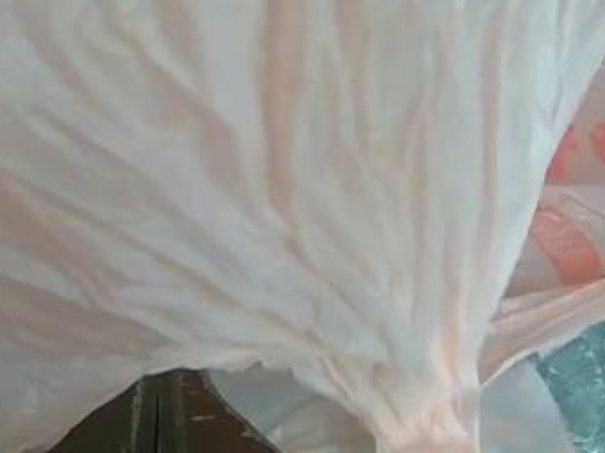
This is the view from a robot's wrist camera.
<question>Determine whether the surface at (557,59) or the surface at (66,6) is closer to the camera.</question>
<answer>the surface at (66,6)</answer>
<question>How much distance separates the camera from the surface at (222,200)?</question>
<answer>roughly 17.3cm</answer>
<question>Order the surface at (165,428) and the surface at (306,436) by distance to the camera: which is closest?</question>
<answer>the surface at (165,428)</answer>
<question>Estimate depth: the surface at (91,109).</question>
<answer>roughly 16.9cm</answer>
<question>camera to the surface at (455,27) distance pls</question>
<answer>roughly 19.1cm</answer>
